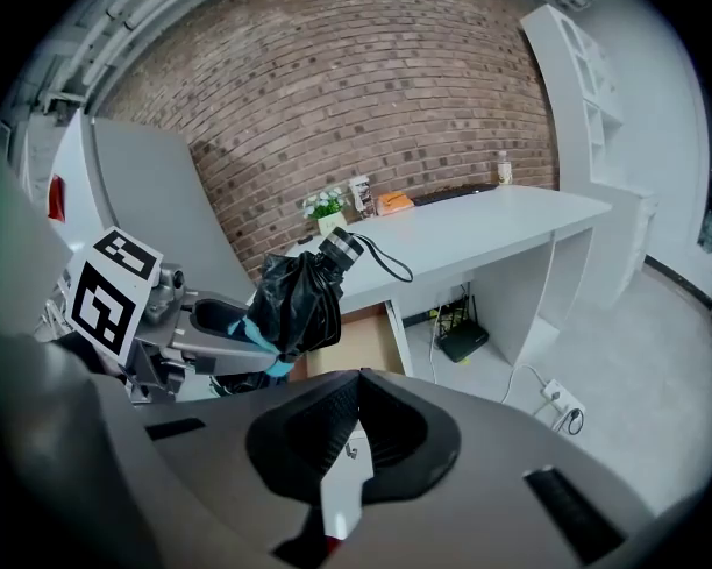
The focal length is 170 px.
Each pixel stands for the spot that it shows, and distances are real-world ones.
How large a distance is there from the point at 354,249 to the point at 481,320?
1.013 metres

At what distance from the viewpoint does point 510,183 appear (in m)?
0.645

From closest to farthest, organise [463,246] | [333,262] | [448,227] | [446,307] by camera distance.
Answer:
[333,262] → [463,246] → [448,227] → [446,307]

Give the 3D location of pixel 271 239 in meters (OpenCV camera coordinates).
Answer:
(-0.421, -0.225, 0.820)

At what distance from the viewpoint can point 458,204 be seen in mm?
559

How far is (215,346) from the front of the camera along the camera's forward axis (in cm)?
11.9

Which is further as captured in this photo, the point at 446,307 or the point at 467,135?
the point at 446,307

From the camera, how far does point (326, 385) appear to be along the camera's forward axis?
84 mm

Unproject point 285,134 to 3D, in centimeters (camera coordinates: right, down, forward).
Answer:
(-30.9, -64.6, 59.5)

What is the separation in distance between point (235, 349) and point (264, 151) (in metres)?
0.863

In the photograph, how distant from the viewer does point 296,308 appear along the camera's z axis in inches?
5.51

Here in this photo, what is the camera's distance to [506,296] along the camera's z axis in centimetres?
61.7

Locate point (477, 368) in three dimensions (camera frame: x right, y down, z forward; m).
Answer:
(0.601, 0.420, 0.723)

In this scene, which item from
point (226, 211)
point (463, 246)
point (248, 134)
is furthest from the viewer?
point (226, 211)

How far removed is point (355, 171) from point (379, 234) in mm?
406

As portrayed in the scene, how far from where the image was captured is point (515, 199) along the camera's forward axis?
45.0 centimetres

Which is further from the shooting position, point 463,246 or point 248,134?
point 248,134

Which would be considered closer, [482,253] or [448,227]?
[482,253]

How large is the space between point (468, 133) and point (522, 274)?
722 mm

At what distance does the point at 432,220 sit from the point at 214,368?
56.7cm

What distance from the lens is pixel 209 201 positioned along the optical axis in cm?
69.0

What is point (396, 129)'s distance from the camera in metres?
0.615

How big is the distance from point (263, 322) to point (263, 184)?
0.809 meters
